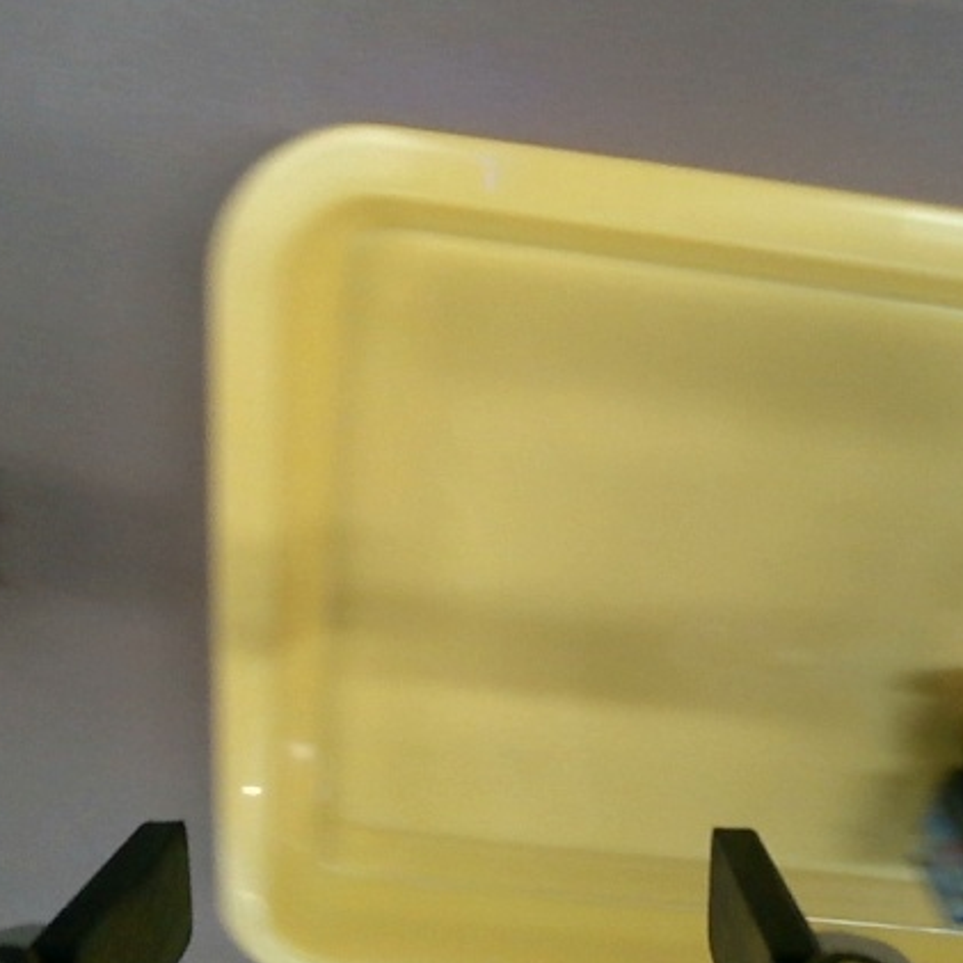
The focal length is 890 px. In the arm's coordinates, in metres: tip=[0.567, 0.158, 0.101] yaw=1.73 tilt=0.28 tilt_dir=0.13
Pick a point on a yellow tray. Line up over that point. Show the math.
Yellow tray: pixel (273, 545)
Where the gripper would land: (479, 591)
Gap right in the image ≈ -0.051 m
Gap up in the image ≈ 0.026 m
Image right, in the arm's axes = (cos(yaw), sin(yaw)) = (cos(1.73), sin(1.73)) = (-0.159, 0.987)
Image up, in the arm's axes = (-sin(yaw), cos(yaw)) = (-0.987, -0.159)
Move = gap right × image right + gap up × image up = -0.051 × (-0.159, 0.987) + 0.026 × (-0.987, -0.159) = (-0.018, -0.054) m
Goal = tip + move = (0.567, 0.158) + (-0.018, -0.054) = (0.549, 0.104) m
Distance to move = √((-0.018)² + (-0.054)²) = 0.057 m
Lined up before the move (within 0.02 m)? 0.057 ≥ 0.02, so no
